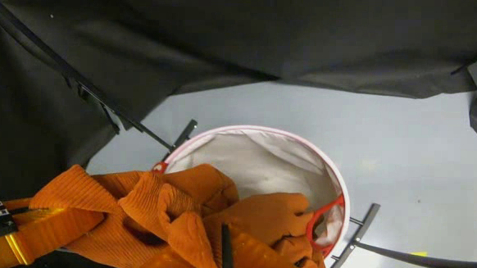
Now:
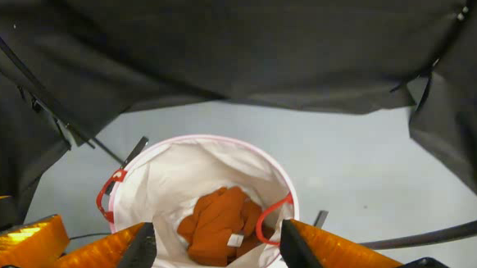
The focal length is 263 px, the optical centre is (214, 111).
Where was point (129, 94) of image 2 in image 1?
[176, 76]
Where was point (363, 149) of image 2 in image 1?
[420, 138]
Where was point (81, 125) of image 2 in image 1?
[127, 111]
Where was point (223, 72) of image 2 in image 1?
[274, 52]
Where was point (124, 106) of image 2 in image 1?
[172, 88]
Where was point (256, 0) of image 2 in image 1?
out of view
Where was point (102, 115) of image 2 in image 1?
[148, 100]
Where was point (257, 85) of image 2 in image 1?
[311, 66]
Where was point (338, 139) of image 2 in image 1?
[396, 126]
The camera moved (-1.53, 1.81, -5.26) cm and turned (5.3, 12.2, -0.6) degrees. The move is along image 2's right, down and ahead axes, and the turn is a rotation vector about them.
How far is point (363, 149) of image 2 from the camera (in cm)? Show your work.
Match in image 1: (420, 138)
Lens distortion: too large to triangulate
Depth ≈ 87.5 cm
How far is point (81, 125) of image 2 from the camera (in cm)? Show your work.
Match in image 1: (127, 111)
Lens distortion: too large to triangulate
Depth ≈ 111.6 cm
